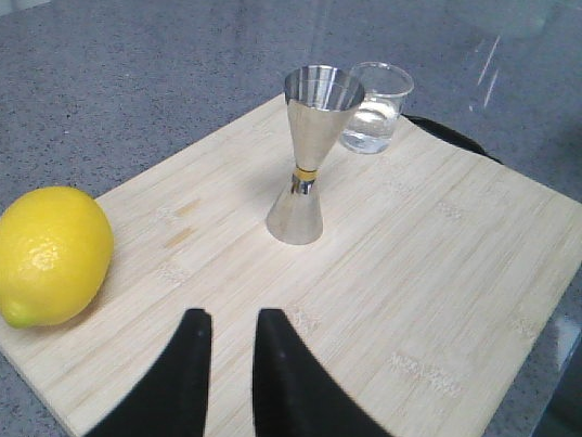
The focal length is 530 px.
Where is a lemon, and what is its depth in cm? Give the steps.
Position in the image: (48, 248)
Edge pixels: (48, 187), (48, 324)
Size in the image = 324 - 187 = 137 px
Physical size ≈ 7.6 cm
Depth = focal length · physical size / size in the image = 530 · 7.6 / 137 = 29.4 cm
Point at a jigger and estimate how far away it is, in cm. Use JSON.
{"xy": [323, 94], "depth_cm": 31.8}
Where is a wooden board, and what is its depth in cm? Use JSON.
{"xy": [441, 266], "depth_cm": 36.6}
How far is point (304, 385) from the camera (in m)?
0.082
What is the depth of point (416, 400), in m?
0.294
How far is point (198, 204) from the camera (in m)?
0.394
